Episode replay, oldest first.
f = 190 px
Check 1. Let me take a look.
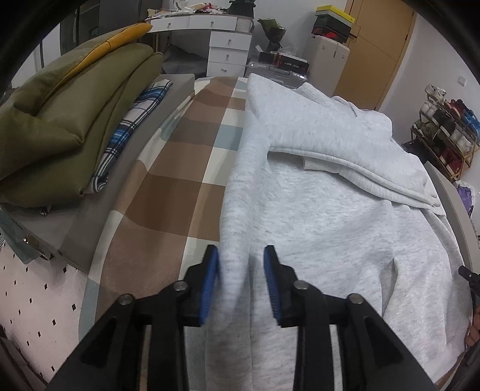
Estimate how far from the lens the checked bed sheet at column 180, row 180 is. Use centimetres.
About 17.5 cm.
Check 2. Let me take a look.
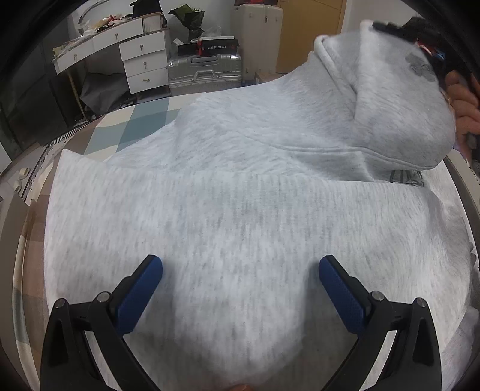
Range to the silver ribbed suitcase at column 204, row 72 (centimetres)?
About 89.4 cm.
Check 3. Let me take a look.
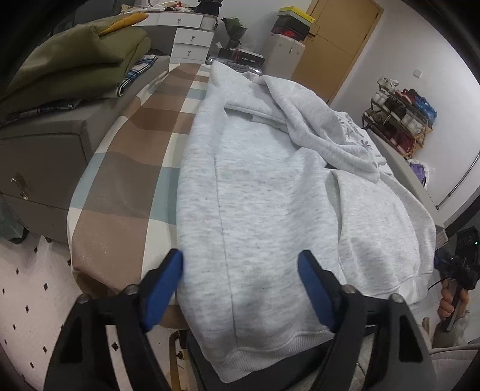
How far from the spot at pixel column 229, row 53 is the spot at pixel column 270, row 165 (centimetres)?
About 148.2 cm.
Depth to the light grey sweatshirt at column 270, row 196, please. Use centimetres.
About 14.8 cm.
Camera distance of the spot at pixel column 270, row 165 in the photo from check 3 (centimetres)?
About 16.9 cm.
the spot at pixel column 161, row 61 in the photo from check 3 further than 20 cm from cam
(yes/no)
Yes.
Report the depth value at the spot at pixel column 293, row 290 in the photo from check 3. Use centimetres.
About 10.4 cm.
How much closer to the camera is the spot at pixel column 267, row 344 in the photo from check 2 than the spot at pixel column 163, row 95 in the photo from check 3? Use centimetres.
13.7 cm.
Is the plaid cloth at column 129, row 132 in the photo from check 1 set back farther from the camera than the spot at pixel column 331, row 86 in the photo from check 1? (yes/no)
No.
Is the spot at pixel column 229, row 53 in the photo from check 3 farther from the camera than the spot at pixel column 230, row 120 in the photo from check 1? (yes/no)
Yes.
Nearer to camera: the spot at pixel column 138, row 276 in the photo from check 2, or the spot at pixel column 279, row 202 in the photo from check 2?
The spot at pixel column 138, row 276 in the photo from check 2.
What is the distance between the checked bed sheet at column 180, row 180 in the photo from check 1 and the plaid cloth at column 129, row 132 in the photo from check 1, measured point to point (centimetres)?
About 7.0 cm.
